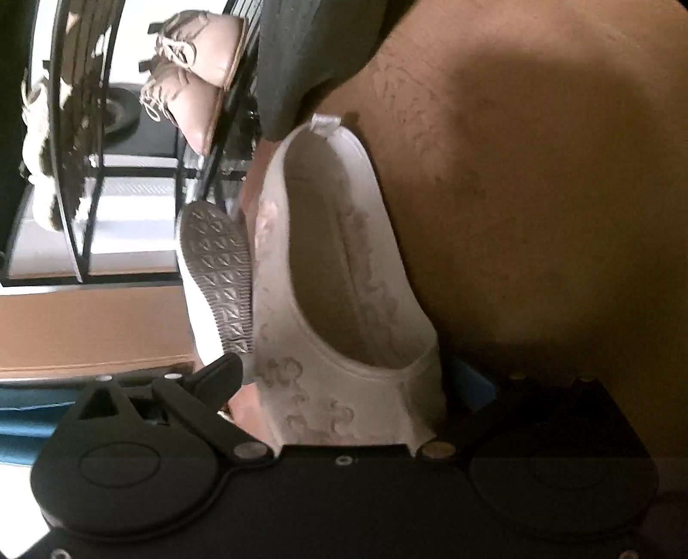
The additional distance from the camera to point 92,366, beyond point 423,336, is 48.1 cm.
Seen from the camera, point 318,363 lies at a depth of 11.2 cm.
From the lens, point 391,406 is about 10.7 cm away.
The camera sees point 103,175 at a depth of 53.2 cm.
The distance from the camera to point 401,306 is 14.1 cm.
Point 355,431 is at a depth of 10.9 cm.
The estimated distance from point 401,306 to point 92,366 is 85.6 cm.
